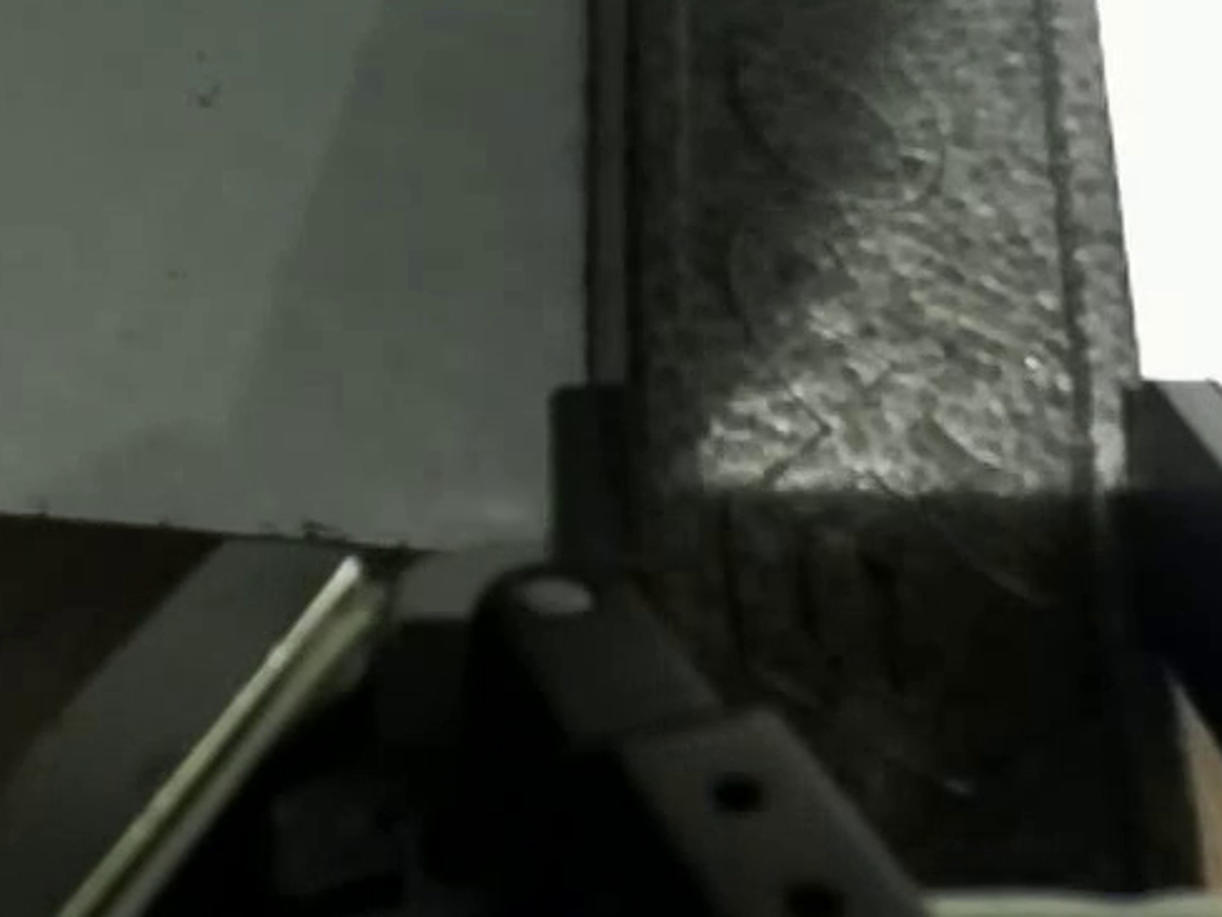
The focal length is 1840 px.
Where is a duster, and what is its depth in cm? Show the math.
Pixel: (875, 136)
Edges: (598, 391), (1133, 332)
Span in the image = sqrt((1133 - 598)**2 + (391 - 332)**2) = 538 px
Real span ~ 5.1 cm
Depth = focal length * real span / span in the image = 1840 * 5.1 / 538 = 17.4 cm
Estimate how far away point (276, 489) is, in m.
0.237
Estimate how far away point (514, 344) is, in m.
0.232
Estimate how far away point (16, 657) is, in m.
0.597
